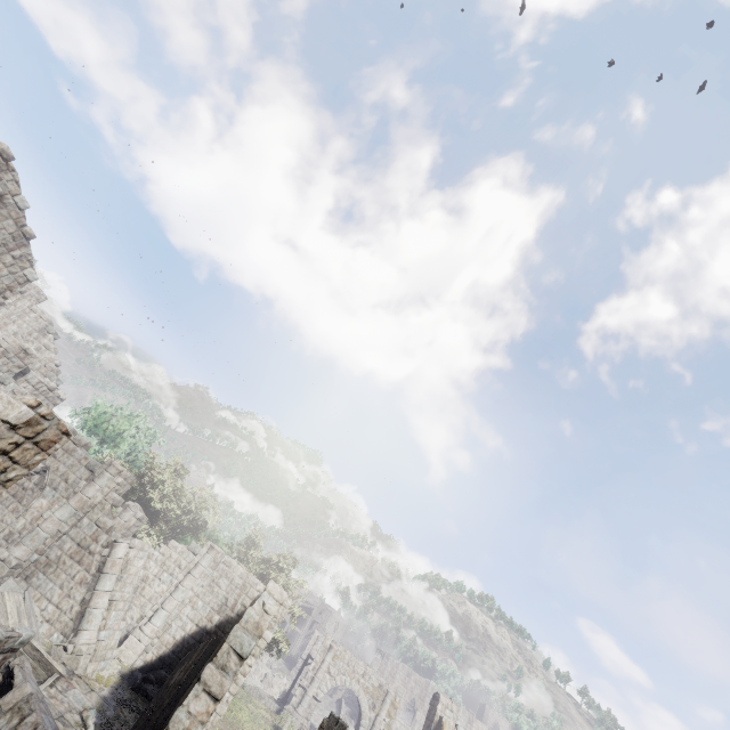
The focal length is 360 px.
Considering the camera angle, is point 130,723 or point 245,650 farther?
point 130,723

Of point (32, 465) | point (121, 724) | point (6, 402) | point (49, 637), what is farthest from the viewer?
point (49, 637)

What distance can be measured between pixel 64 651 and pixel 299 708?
2376 centimetres

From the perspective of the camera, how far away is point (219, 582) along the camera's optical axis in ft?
67.5

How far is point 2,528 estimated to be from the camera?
16.0 metres

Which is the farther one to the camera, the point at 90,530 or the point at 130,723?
the point at 90,530

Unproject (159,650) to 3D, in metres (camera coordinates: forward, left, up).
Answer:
(18.50, 10.44, -14.48)

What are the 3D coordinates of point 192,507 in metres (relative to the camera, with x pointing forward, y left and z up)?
(29.12, 13.79, -11.33)

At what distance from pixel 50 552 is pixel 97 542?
5.70 ft

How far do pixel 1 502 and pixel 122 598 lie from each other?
24.3ft

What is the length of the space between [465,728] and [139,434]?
60537 millimetres

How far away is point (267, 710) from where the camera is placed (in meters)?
27.6

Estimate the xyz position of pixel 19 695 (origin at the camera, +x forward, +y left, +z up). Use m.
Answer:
(7.61, 7.19, -6.88)

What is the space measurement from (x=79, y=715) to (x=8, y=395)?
12922 millimetres

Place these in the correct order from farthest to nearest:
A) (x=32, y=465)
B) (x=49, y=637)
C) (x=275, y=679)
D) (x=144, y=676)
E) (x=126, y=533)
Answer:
(x=275, y=679) → (x=126, y=533) → (x=144, y=676) → (x=49, y=637) → (x=32, y=465)

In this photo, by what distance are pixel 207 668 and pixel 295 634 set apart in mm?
69607

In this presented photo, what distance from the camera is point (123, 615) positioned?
15703mm

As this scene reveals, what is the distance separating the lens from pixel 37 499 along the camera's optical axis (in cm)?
1688

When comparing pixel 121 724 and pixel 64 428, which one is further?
pixel 121 724

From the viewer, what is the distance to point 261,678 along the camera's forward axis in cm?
4856

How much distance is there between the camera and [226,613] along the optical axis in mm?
19859

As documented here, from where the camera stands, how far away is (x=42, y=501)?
663 inches

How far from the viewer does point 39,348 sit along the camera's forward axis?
26031 mm
